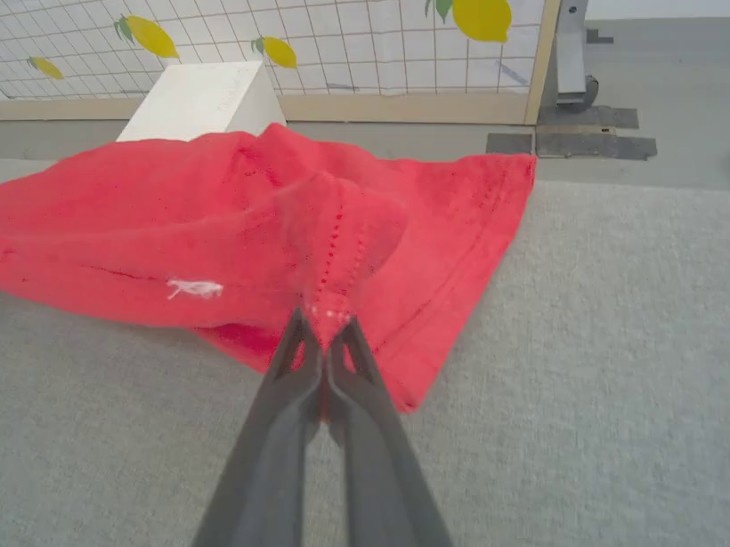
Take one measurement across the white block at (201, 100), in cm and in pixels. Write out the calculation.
Real size ≈ 26.5 cm
Endpoints: (142, 103), (276, 98)
Apparent size = √((276 - 142)² + (103 - 98)²) = 134 px
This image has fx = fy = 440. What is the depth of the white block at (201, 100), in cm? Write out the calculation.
Depth = focal length · real size / apparent size = 440 · 26.5 / 134 = 87.0 cm
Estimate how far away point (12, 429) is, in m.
0.26
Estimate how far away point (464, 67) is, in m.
0.72
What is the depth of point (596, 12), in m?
0.76
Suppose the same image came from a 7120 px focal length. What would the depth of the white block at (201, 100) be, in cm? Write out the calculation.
Depth = focal length · real size / apparent size = 7120 · 26.5 / 134 = 1408.1 cm
